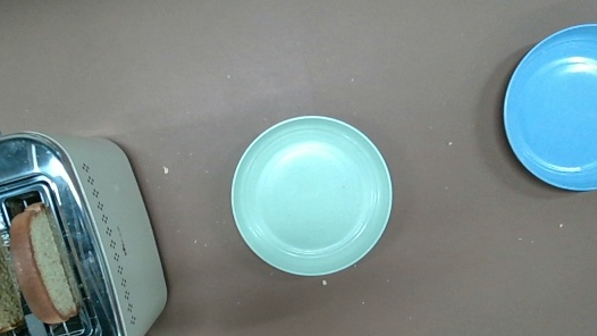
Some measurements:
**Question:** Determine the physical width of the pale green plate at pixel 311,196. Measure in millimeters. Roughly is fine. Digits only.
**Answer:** 201

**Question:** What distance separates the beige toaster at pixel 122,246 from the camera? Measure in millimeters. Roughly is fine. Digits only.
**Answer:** 460

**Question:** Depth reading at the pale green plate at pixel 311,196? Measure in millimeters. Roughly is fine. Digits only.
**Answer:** 565

